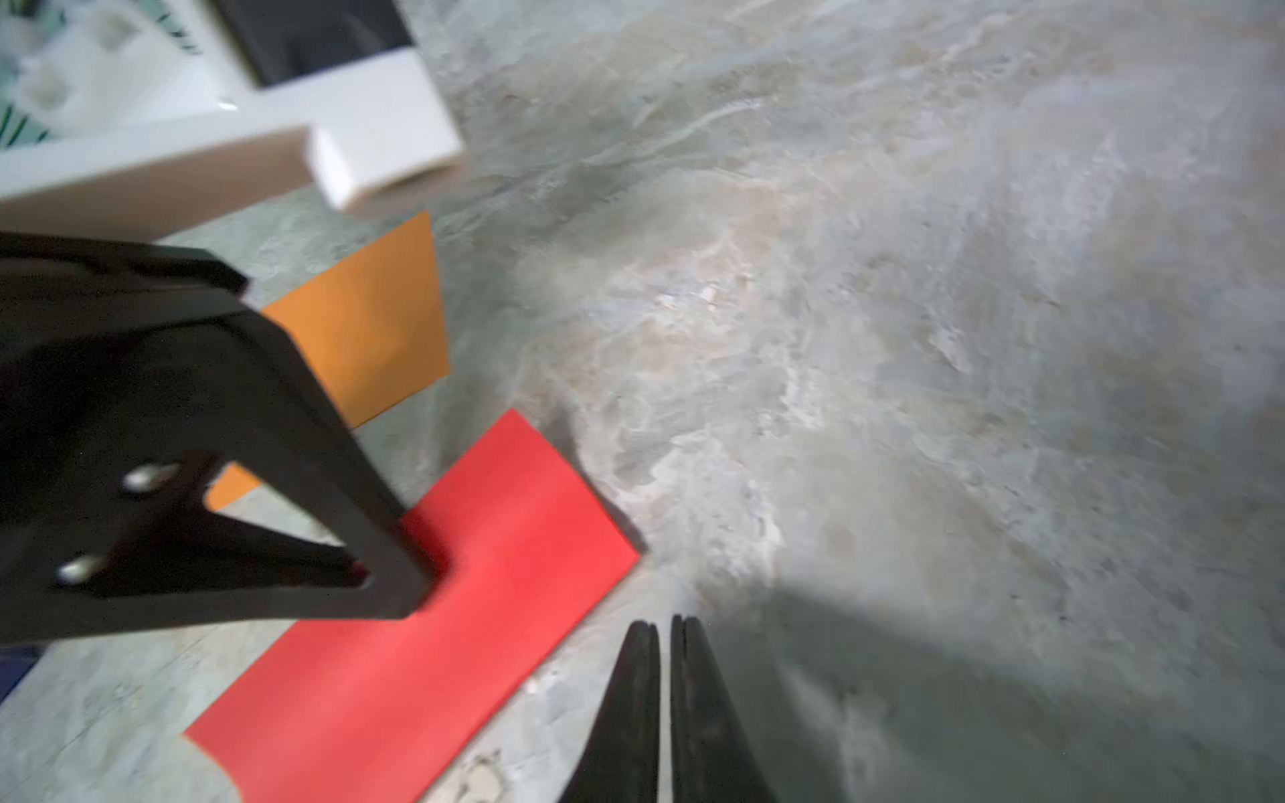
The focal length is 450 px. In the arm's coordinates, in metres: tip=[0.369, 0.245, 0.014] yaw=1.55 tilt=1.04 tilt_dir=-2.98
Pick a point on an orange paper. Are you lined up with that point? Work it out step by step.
Orange paper: pixel (363, 322)
Where the gripper would land, going straight down: (671, 657)
Error right in the image: about -0.144 m
Error up in the image: about 0.126 m
Image right, in the arm's axes = (cos(yaw), sin(yaw)) = (cos(1.55), sin(1.55)) = (0.021, 1.000)
Image up, in the arm's axes = (-sin(yaw), cos(yaw)) = (-1.000, 0.021)
Move = error right * image right + error up * image up = -0.144 * (0.021, 1.000) + 0.126 * (-1.000, 0.021) = (-0.129, -0.141) m
Goal = tip + move = (0.369, 0.245) + (-0.129, -0.141) = (0.240, 0.104) m
Length of the move = sqrt((-0.129)^2 + (-0.141)^2) = 0.191 m
Lined up (within 0.02 m)? 0.191 >= 0.02, so no
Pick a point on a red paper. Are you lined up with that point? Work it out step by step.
Red paper: pixel (350, 715)
Where the gripper would land, going straight down: (671, 657)
Error right in the image: about -0.088 m
Error up in the image: about -0.012 m
Image right, in the arm's axes = (cos(yaw), sin(yaw)) = (cos(1.55), sin(1.55)) = (0.021, 1.000)
Image up, in the arm's axes = (-sin(yaw), cos(yaw)) = (-1.000, 0.021)
Move = error right * image right + error up * image up = -0.088 * (0.021, 1.000) + (-0.012) * (-1.000, 0.021) = (0.010, -0.088) m
Goal = tip + move = (0.369, 0.245) + (0.010, -0.088) = (0.379, 0.157) m
Length of the move = sqrt(0.010^2 + (-0.088)^2) = 0.089 m
Lined up (within 0.02 m)? 0.089 >= 0.02, so no
